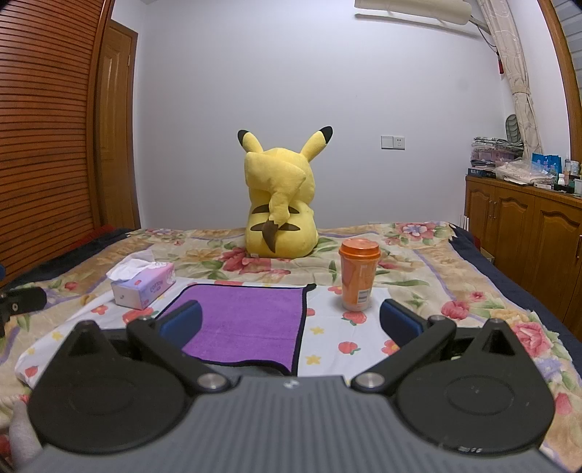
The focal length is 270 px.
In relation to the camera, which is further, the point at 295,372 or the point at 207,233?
the point at 207,233

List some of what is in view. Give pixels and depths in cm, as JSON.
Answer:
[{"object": "orange lidded cup", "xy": [358, 278], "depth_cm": 49.7}, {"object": "towel", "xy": [247, 320], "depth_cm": 49.1}]

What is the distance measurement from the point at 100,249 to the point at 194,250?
0.380 metres

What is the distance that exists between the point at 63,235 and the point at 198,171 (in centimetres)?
121.7

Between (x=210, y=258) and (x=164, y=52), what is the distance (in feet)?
6.068

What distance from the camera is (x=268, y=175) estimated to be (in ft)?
2.593

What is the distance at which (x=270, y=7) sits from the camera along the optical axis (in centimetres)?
144.9

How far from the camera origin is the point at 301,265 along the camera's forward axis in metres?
0.794

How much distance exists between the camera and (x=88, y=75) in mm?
733

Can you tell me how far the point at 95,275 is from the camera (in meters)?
0.664

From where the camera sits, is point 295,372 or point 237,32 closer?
point 295,372

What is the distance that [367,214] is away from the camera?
1837mm

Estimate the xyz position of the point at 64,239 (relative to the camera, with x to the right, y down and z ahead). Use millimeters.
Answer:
(-865, 5, 751)

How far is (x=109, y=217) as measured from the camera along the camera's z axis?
5.247 ft

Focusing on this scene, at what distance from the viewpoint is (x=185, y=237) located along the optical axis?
1095mm

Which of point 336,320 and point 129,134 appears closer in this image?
point 336,320

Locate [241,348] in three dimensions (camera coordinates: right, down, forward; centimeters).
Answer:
(-8.3, 18.0, 41.1)

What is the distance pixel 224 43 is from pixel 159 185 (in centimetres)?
120.6
